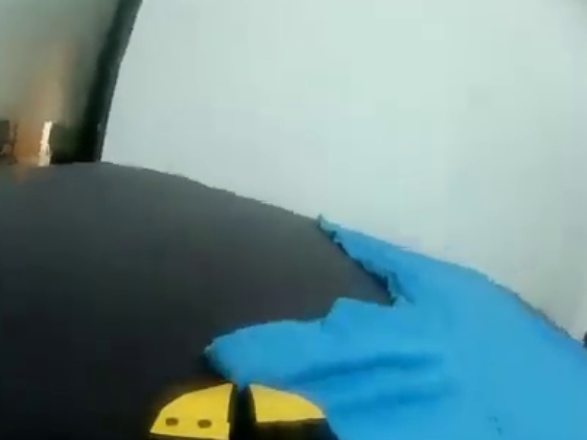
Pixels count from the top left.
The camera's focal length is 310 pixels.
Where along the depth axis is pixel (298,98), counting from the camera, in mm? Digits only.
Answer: 653
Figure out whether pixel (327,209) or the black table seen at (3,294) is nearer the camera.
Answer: black table seen at (3,294)
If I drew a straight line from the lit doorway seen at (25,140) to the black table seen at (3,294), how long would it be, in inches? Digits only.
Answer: 21
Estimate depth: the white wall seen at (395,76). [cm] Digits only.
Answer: 65
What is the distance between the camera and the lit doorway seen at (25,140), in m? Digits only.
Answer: 0.42
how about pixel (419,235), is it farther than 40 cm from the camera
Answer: Yes
